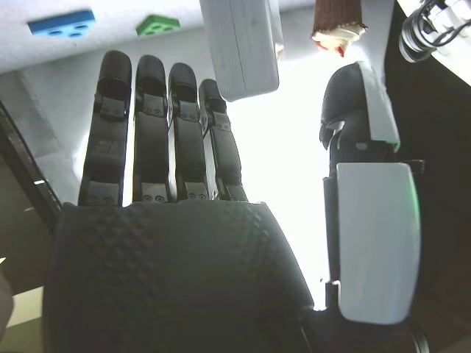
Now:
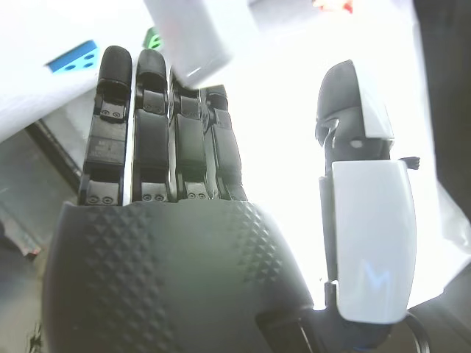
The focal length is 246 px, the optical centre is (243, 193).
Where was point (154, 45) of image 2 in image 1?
[150, 31]
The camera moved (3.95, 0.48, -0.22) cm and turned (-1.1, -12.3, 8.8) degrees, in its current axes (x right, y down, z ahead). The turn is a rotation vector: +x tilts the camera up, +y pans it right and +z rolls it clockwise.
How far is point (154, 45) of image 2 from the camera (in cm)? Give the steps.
In image 1: (150, 31)
Lens distortion: small
With the camera's turn undone = (150, 31) rotated by (1.1, 12.3, -8.8) degrees = (183, 46)
Disparity in x = 183 - 154 = 29 px
Pixels from centre = 183 - 243 = -60 px
Depth = (focal length × move right - pixels from centre × move ahead) / disparity = (246 × 3.95 - (-60) × (-0.22)) / 29 = (971.7 - 13.2) / 29 = 958.5 / 29 = 33.1 cm
